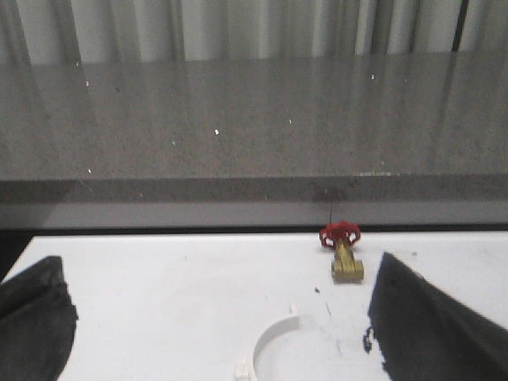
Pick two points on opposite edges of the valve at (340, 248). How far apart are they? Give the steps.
Real span: about 7.1 cm
Endpoints: (338, 224), (344, 282)
Span in the image = sqrt((344 - 338)^2 + (282 - 224)^2) = 58 px
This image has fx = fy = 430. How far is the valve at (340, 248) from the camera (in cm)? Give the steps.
Distance = focal length * real span / span in the image = 430 * 7.1 / 58 = 52.6 cm
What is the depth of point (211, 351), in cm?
44.0
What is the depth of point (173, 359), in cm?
43.3
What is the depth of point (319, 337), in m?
0.449
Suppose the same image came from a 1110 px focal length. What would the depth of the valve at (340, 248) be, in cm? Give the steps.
Distance = focal length * real span / span in the image = 1110 * 7.1 / 58 = 135.9 cm
